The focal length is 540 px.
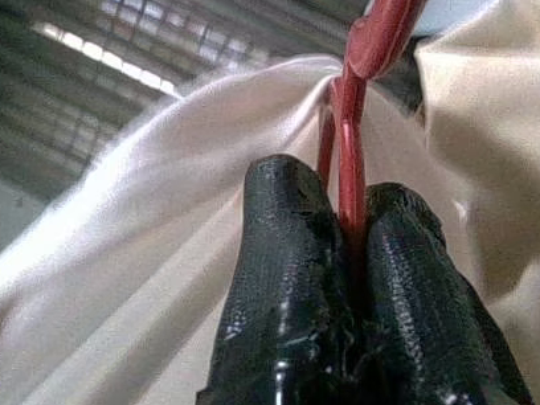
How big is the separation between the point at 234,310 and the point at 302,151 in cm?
6.1

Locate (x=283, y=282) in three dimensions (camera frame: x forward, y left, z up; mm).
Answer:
(63, -2, -9)

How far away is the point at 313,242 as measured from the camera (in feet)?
0.226

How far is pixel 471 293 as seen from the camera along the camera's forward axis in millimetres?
69

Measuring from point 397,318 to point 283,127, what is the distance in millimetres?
76

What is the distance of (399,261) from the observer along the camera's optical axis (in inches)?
2.70

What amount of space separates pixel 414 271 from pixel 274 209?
0.022 metres

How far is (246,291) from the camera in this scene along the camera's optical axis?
65mm

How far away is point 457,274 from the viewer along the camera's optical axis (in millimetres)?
70

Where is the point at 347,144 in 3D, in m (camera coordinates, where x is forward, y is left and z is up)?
(0.091, -0.013, 0.010)

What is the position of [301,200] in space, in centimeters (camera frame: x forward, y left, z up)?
(8.0, -0.5, 0.0)

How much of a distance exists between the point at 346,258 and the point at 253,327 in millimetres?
17

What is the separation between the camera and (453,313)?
0.062 metres

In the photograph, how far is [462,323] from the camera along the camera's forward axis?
0.061 metres

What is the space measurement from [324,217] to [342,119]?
0.082ft

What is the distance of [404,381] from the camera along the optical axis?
59 mm

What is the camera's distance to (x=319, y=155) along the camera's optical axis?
0.119 metres
